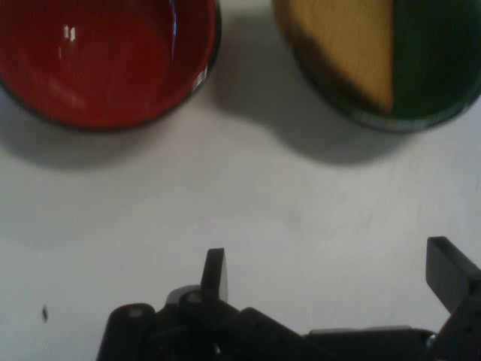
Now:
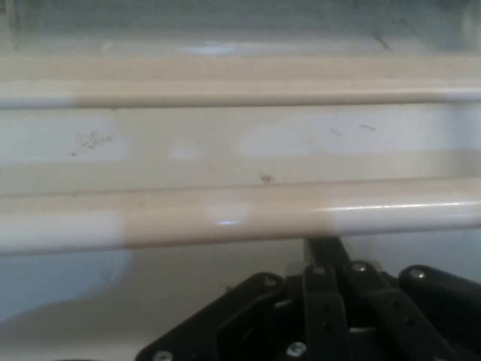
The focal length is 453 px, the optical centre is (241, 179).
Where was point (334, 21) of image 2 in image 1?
out of view
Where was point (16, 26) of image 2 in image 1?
out of view
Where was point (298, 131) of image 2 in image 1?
out of view
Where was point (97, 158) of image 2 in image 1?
out of view
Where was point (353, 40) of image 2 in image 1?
out of view
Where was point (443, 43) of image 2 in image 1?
out of view
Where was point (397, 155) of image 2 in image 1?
out of view
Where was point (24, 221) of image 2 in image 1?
out of view
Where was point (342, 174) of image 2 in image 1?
out of view
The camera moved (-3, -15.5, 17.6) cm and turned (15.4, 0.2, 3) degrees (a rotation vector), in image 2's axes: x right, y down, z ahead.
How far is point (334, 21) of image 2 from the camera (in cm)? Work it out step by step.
In image 1: out of view, so can't triangulate
Estimated depth ≈ 37.0 cm
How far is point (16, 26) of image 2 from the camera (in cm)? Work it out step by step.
In image 1: out of view, so can't triangulate
Estimated depth ≈ 33.9 cm
